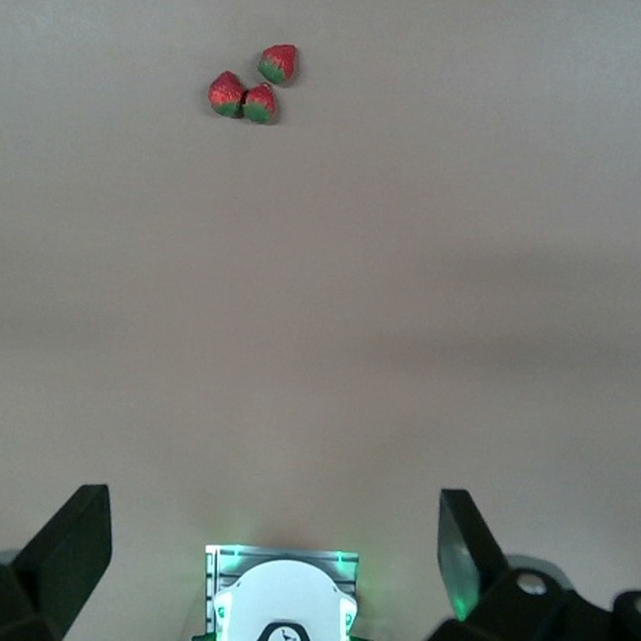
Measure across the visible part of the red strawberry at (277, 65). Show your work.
True span ~ 3.3 cm
Opposite edges: (277, 45), (277, 83)
Span in the image = 83 - 45 = 38 px
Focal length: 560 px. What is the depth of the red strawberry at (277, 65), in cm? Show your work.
Depth = focal length * true span / span in the image = 560 * 3.3 / 38 = 48.6 cm
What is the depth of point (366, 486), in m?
0.69
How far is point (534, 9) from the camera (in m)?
0.51
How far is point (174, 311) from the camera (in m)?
0.61
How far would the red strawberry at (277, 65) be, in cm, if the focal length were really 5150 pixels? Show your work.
Depth = focal length * true span / span in the image = 5150 * 3.3 / 38 = 447.2 cm
